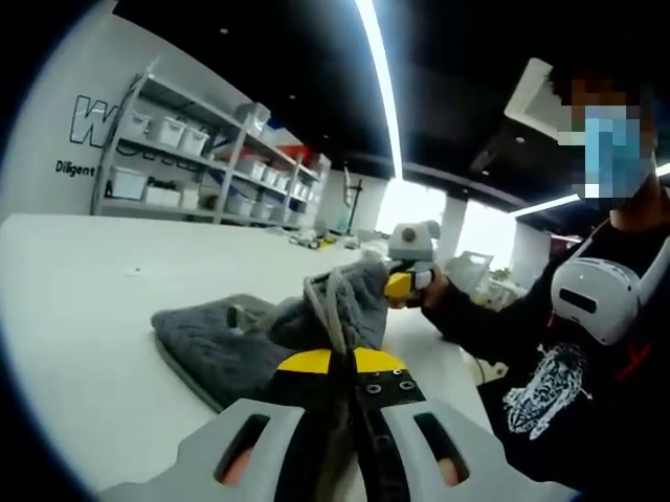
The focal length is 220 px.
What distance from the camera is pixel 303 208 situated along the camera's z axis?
16.119 feet

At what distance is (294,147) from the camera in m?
4.40

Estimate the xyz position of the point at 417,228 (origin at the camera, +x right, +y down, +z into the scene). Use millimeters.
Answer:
(126, -35, 340)

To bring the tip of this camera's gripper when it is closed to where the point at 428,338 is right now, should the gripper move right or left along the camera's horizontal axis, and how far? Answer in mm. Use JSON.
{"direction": "right", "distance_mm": 185}

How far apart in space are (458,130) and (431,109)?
0.66 m

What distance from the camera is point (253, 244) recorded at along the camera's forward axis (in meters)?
0.89

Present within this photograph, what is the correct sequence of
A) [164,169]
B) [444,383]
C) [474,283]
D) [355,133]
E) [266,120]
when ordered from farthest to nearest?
[355,133] > [266,120] > [164,169] > [474,283] > [444,383]

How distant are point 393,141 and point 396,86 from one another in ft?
3.69

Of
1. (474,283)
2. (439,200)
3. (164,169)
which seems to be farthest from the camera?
(439,200)

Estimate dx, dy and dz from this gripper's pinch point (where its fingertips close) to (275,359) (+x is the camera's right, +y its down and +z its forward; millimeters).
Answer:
(-59, 57, 69)

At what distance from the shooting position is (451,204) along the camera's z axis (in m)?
5.52

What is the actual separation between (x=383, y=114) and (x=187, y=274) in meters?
3.62

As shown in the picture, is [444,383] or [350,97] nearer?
[444,383]

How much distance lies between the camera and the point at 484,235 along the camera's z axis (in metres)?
5.22

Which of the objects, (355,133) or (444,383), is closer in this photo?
(444,383)

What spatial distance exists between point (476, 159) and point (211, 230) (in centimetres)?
454.3

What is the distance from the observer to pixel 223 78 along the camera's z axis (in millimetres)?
2093

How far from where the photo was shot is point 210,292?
0.34 meters

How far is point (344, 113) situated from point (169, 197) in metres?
2.97

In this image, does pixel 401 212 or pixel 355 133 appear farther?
pixel 401 212

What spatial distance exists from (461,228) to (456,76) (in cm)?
443.6

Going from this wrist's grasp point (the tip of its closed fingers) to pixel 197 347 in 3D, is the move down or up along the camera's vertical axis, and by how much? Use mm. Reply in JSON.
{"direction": "down", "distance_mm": 41}

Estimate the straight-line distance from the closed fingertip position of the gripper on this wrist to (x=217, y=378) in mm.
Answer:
112

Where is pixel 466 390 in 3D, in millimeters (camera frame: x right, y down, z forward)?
(177, 194, 224)

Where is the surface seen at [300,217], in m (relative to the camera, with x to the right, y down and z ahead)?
(-0.838, -0.741, 4.838)

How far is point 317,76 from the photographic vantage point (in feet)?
7.52

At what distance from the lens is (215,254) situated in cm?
56.5
